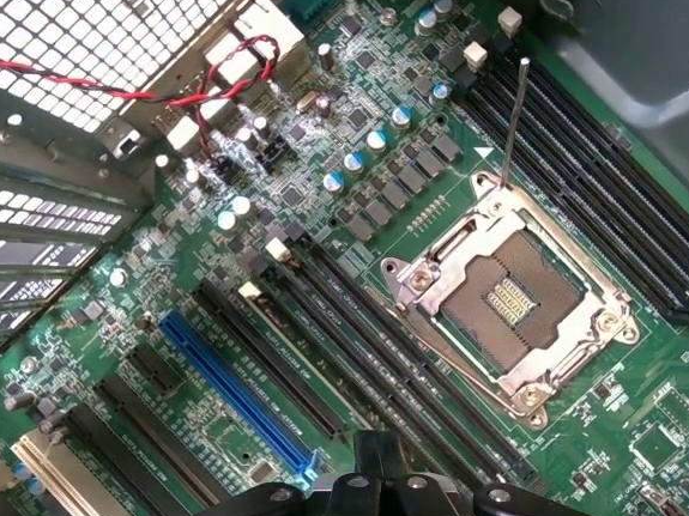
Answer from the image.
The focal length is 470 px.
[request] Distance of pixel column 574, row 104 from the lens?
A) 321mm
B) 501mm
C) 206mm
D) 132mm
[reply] C
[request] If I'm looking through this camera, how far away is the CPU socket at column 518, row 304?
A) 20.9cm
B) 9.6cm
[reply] A
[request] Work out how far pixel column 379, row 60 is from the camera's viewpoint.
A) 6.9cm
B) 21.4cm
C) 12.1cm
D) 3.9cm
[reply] B
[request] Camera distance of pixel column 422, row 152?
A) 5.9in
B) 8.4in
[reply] B
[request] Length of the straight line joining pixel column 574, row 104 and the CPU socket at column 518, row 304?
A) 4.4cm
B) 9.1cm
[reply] B
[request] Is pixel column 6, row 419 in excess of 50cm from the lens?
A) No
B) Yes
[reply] A
